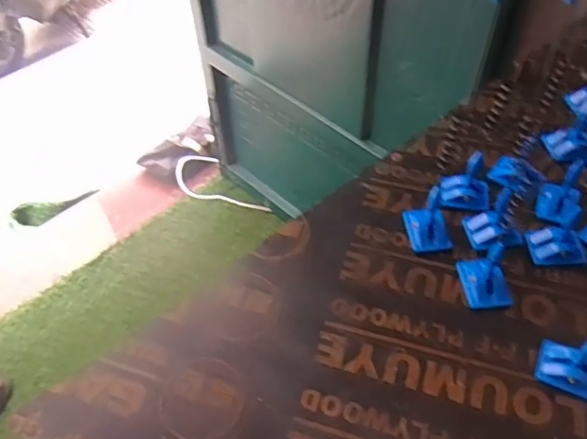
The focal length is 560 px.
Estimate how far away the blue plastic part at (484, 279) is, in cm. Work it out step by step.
Opposite edges: (493, 244), (503, 308)
Real span ≈ 5.2 cm
Span in pixels = √((503 - 493)² + (308 - 244)²) = 65 px
Distance = focal length × real span / span in pixels = 560 × 5.2 / 65 = 44.8 cm
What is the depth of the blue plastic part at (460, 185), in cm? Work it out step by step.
Opposite edges: (475, 151), (474, 212)
Real span ≈ 5.5 cm
Span in pixels = √((475 - 474)² + (212 - 151)²) = 61 px
Distance = focal length × real span / span in pixels = 560 × 5.5 / 61 = 50.5 cm
